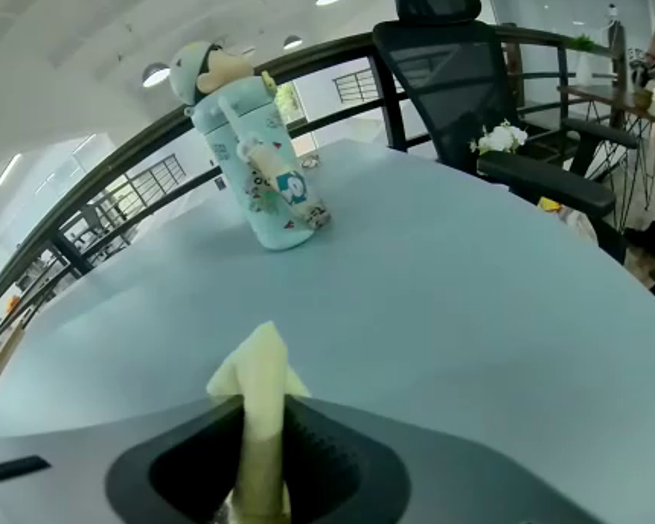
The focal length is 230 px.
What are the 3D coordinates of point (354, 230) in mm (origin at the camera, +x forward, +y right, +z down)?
(255, 29, -34)

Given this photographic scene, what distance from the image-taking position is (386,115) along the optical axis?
0.81 metres

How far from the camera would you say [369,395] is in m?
0.12

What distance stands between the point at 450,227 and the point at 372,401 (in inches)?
7.01

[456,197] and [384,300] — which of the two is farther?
[456,197]

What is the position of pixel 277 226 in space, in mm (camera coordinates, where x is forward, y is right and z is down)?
(234, -51, -38)

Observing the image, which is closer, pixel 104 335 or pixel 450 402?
pixel 450 402

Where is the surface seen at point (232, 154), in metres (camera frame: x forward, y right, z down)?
(0.181, -0.080, -0.098)

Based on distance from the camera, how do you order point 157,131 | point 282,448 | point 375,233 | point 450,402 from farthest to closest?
point 157,131 → point 375,233 → point 450,402 → point 282,448

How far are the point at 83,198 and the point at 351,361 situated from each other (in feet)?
3.22

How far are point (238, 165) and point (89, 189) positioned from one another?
807 millimetres

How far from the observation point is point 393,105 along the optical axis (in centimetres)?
79.1

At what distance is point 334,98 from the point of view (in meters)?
5.69

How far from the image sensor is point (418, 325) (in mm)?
154

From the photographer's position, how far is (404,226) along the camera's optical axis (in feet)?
0.79

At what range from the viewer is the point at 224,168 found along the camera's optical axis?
19.7 centimetres

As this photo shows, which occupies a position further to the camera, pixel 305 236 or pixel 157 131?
pixel 157 131

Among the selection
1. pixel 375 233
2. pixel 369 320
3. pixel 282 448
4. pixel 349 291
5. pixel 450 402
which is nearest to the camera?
pixel 282 448

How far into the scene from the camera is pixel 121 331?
0.696 feet

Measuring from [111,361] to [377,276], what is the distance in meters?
0.31

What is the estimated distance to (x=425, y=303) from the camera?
0.17m

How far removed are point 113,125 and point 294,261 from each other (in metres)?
5.73

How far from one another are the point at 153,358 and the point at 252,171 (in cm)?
21.1
